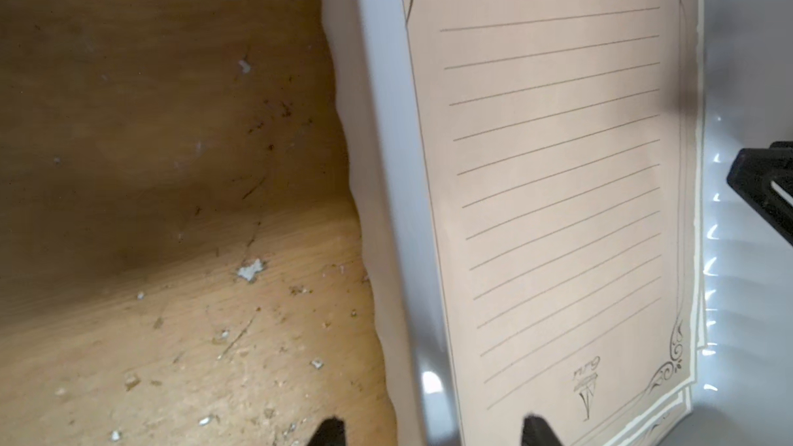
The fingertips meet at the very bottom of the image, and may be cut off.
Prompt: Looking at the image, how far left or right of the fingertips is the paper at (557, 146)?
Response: 2.2 inches to the right

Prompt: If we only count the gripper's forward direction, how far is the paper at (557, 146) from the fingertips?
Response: 4.3 inches

